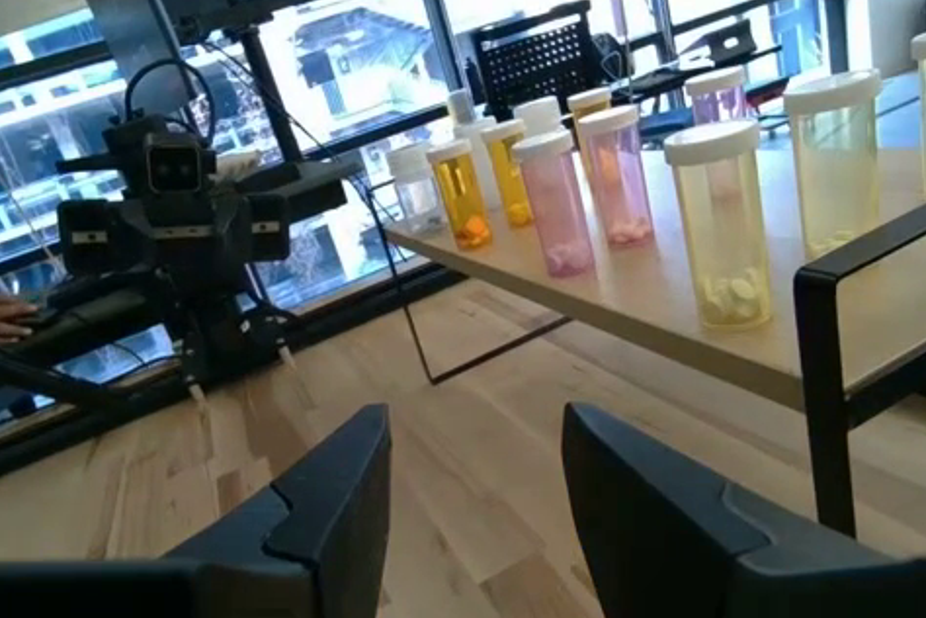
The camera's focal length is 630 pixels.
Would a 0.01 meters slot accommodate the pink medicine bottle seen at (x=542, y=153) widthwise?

No.

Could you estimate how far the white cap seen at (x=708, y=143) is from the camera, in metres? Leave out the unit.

0.188

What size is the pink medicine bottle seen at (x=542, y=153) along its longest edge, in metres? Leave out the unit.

0.065

